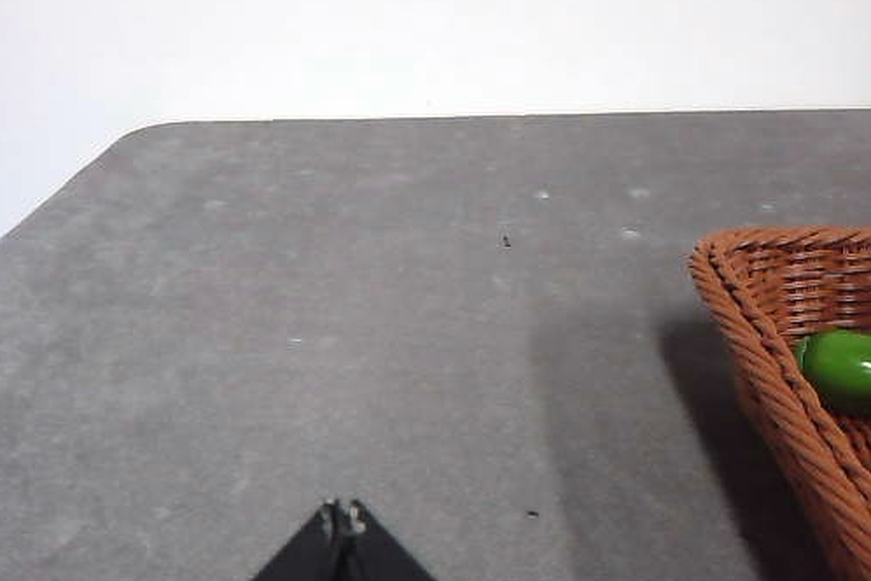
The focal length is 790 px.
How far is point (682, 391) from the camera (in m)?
0.36
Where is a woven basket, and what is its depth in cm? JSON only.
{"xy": [777, 286], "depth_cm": 34.9}
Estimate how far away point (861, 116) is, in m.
0.68
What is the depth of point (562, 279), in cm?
45.9
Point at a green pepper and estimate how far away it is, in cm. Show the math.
Position in the image: (843, 364)
Edges: (841, 329), (841, 412)
Apparent size = 412 - 329 = 83 px
Actual size ~ 3.3 cm
Distance from the camera = focal length * actual size / apparent size = 790 * 3.3 / 83 = 31.4 cm
